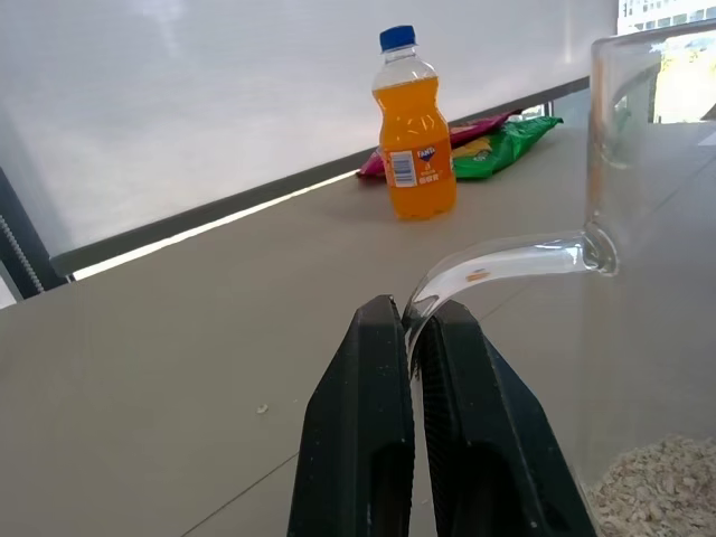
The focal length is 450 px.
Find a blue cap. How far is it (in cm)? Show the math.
Location: (398, 36)
Opposite edges: (381, 41), (414, 33)
Apparent size = √((414 - 381)² + (41 - 33)²) = 34 px
Actual size ≈ 2.8 cm
Depth = focal length · actual size / apparent size = 450 · 2.8 / 34 = 37.1 cm
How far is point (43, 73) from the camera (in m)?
0.536
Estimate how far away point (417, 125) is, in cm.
38.1
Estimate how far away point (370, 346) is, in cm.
7.3
